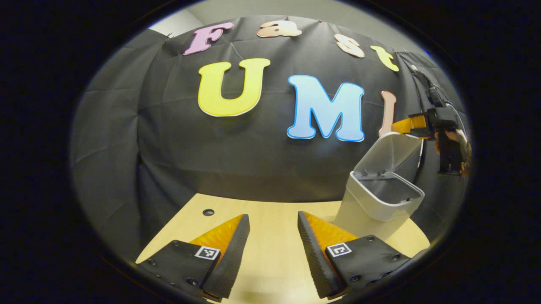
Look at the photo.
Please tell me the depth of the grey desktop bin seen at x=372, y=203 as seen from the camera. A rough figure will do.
It's about 9 inches away.

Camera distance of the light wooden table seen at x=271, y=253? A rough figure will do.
Around 14 inches.

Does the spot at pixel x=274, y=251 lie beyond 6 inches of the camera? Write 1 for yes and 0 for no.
1

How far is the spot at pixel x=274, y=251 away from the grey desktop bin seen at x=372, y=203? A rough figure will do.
About 14 inches, straight-line.

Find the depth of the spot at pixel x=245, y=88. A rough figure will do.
Estimated at 20 inches.

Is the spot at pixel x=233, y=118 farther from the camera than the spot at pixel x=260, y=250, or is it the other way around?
It would be the spot at pixel x=233, y=118.

